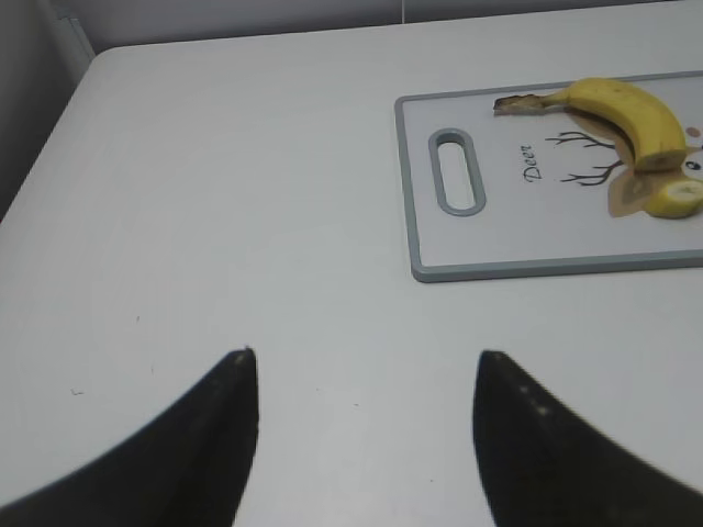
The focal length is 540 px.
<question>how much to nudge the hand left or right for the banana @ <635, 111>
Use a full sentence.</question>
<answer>The TCP must translate sideways to align with the banana @ <635, 111>, by 9.1 inches to the right.</answer>
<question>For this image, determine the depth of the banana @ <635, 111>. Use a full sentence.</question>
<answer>The camera is separated from the banana @ <635, 111> by 18.1 inches.</answer>
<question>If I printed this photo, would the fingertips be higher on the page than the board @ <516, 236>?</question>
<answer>No.</answer>
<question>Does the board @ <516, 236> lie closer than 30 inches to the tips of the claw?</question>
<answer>yes</answer>
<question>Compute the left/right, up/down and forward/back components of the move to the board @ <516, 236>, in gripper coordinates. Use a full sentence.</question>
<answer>The TCP reaches the board @ <516, 236> after a tool-frame translation of 4.8 inches to the right, 2.7 inches down and 11.7 inches forward.</answer>
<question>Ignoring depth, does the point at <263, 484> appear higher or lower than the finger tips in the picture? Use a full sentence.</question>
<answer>The point at <263, 484> is lower in the picture.</answer>
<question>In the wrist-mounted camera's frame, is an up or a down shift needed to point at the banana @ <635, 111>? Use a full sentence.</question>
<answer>To point straight at the banana @ <635, 111>, the robot's hand shifts in its camera picture up.</answer>
